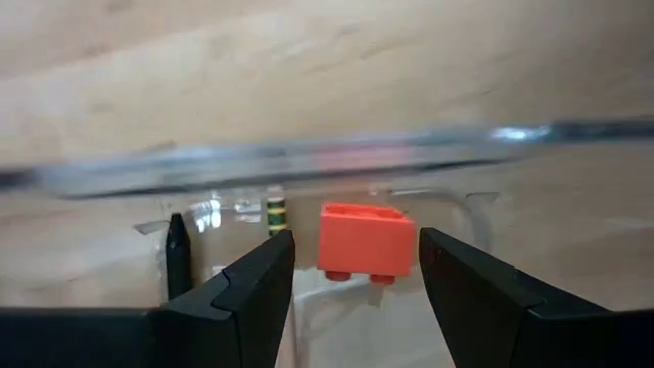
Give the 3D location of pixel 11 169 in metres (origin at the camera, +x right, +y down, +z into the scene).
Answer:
(-0.141, -0.008, 0.145)

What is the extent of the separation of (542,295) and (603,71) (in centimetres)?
13.6

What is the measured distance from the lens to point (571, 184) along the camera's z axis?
0.484 ft

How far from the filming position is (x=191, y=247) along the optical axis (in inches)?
5.83

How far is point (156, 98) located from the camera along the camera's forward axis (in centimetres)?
14.4

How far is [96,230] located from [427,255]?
0.143m

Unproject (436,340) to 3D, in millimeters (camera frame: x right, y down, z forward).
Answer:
(49, 71, 151)

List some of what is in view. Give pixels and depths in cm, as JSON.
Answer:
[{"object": "small red block", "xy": [366, 240], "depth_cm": 10.9}]

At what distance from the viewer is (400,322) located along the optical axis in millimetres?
151

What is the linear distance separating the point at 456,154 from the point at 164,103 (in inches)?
5.14

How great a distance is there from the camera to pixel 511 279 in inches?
2.70

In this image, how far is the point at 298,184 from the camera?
0.147 meters

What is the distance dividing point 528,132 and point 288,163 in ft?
0.352

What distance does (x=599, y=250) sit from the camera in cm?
14.9

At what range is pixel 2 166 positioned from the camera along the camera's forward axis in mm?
145
